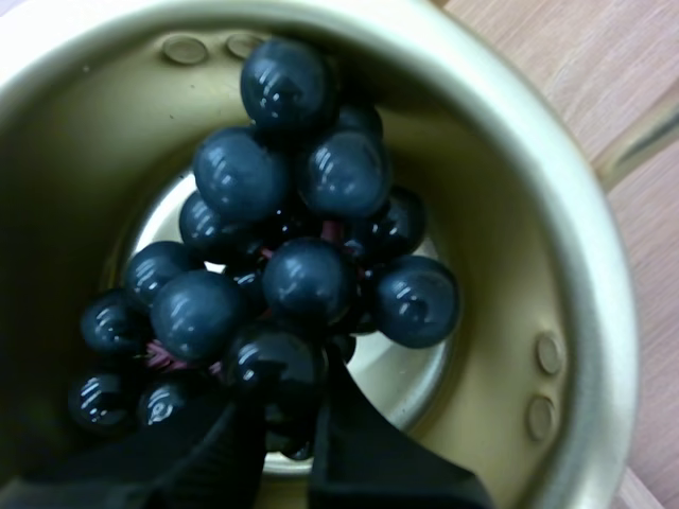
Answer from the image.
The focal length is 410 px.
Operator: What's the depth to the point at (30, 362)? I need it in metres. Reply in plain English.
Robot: The camera sees the point at (30, 362) at a depth of 0.125m.
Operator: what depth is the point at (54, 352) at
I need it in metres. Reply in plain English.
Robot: From the lens, the point at (54, 352) is about 0.133m away.
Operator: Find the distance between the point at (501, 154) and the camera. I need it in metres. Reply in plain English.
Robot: The z-distance from the camera to the point at (501, 154) is 0.082m.
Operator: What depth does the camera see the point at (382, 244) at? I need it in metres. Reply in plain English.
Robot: The point at (382, 244) is at a depth of 0.106m.
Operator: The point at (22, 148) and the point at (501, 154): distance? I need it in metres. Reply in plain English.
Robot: The point at (22, 148) and the point at (501, 154) are 0.111m apart.
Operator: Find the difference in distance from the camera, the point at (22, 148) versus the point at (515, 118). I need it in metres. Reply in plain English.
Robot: The additional distance from the camera to the point at (22, 148), beyond the point at (515, 118), is 0.024m.
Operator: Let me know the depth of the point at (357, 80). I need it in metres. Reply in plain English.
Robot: The point at (357, 80) lies at roughly 0.096m from the camera.
